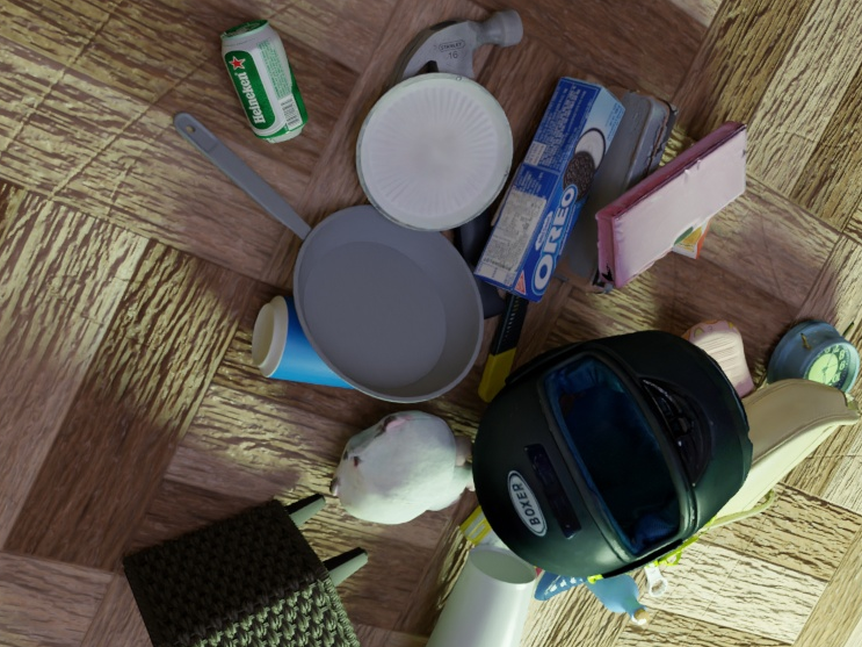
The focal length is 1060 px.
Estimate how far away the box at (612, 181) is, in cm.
113.3
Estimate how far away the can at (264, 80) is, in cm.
94.7
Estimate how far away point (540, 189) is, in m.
1.06
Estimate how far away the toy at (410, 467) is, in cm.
114.0
